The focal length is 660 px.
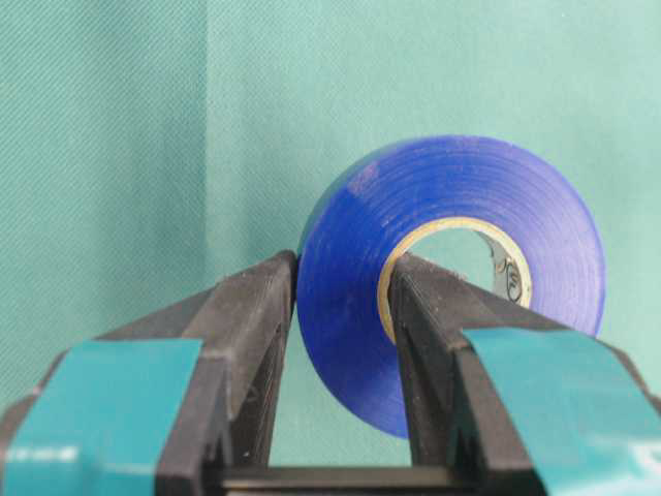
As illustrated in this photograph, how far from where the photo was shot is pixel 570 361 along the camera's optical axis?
81 mm

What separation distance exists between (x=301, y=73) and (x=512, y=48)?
0.081 m

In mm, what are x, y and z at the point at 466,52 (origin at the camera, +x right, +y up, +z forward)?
(54, 70, 240)

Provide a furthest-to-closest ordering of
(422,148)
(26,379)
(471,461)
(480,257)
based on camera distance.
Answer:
(480,257) > (26,379) > (422,148) > (471,461)

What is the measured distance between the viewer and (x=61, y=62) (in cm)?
21.4

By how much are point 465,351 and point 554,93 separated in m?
0.190

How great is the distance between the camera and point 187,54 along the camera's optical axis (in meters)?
0.222

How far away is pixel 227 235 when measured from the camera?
0.224 meters

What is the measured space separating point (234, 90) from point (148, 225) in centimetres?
5.5

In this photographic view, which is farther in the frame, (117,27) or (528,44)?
(528,44)

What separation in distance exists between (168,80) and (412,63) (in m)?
0.086

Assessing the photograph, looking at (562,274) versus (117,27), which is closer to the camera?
(562,274)

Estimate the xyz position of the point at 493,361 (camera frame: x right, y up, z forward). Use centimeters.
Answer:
(2.2, -1.5, 8.2)

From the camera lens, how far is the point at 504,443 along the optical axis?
0.223ft

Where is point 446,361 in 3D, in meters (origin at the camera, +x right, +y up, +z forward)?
(0.017, -0.016, 0.089)

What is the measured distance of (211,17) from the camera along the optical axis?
0.224 meters

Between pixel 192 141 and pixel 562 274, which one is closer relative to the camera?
pixel 562 274

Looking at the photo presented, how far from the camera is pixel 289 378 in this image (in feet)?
0.749

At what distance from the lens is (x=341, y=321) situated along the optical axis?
14.5 centimetres

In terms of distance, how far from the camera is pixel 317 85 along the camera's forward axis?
9.07 inches

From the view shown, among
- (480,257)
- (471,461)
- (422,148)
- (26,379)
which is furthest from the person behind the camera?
(480,257)

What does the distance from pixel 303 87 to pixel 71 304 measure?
107 mm

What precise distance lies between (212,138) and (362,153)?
53 mm
